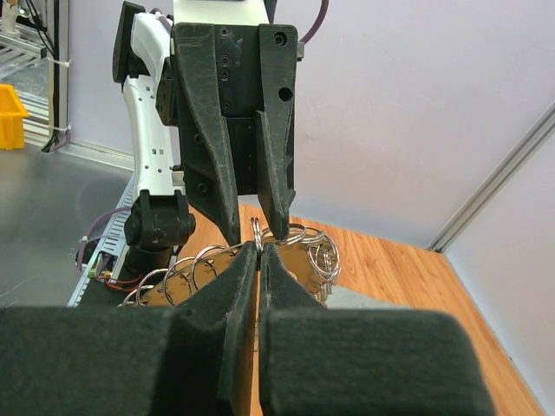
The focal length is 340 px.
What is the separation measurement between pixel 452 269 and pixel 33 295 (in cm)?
91.8

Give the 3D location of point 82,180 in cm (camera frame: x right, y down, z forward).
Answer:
(-37.5, -4.9, 65.3)

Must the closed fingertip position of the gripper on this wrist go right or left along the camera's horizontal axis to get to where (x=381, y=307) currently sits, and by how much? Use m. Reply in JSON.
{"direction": "right", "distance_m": 0.212}

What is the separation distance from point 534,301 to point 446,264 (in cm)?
22.4

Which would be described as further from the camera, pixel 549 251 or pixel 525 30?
pixel 549 251

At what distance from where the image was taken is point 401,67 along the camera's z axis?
0.69m

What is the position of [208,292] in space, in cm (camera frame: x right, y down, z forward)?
(-1.7, 2.3, 8.9)

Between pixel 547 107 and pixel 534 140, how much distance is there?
7.6 cm

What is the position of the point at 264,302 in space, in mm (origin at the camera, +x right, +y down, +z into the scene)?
(-3, 23, 82)

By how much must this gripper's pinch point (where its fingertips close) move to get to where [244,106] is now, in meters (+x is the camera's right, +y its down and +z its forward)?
(-0.011, -0.078, 0.048)

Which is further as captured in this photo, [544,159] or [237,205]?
[544,159]

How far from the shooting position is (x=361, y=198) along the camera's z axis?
34.61 inches

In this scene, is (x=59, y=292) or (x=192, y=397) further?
(x=59, y=292)

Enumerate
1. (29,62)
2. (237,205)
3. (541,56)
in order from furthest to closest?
(29,62) > (541,56) > (237,205)

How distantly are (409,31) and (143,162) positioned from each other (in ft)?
1.82

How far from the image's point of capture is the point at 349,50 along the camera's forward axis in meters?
0.66

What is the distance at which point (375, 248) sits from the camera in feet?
2.78

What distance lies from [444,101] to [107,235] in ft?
2.41

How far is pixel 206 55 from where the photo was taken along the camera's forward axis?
0.582 ft

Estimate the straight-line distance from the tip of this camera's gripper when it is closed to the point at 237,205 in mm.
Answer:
22

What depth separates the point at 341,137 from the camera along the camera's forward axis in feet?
2.53

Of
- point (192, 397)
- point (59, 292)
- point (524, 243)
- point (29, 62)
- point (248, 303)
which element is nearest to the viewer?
point (192, 397)

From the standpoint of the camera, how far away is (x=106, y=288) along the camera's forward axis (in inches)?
19.51

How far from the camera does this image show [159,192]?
0.47 m

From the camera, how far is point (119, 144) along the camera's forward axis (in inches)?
29.33

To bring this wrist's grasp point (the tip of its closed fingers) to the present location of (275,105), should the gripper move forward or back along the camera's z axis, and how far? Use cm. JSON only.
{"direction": "forward", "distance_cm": 3.1}

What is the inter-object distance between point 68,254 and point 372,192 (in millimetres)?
679
